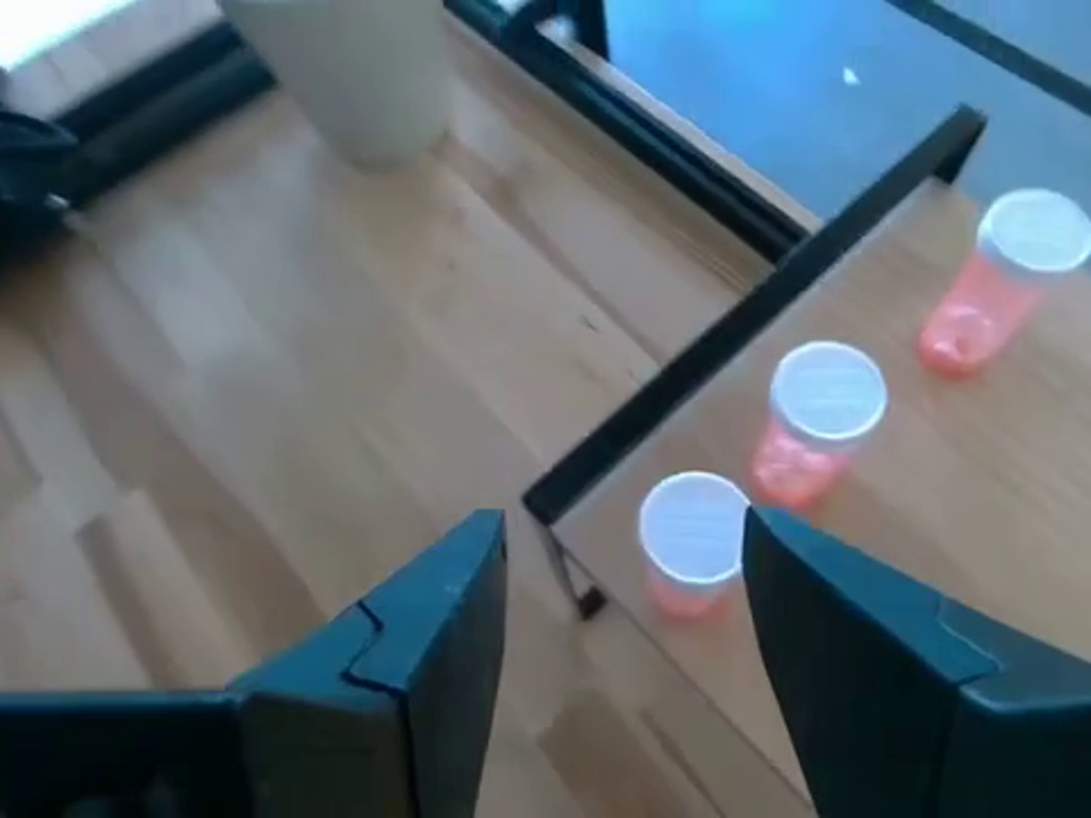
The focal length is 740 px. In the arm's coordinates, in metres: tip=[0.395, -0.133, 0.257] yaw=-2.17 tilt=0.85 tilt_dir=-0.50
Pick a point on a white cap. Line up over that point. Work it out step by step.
White cap: pixel (696, 503)
Going straight down, the gripper lands at: (657, 711)
Error right in the picture: about 0.012 m
Error up in the picture: about 0.024 m
Picture right, in the arm's axes = (cos(yaw), sin(yaw)) = (cos(-2.17), sin(-2.17)) = (-0.564, -0.826)
Picture up, in the arm's axes = (-sin(yaw), cos(yaw)) = (0.826, -0.564)
Move = error right * picture right + error up * picture up = 0.012 * (-0.564, -0.826) + 0.024 * (0.826, -0.564) = (0.013, -0.023) m
New position = tip + move = (0.395, -0.133) + (0.013, -0.023) = (0.408, -0.156) m
Distance to move = sqrt(0.013^2 + (-0.023)^2) = 0.026 m
Lined up already (within 0.02 m)? 0.026 >= 0.02, so no
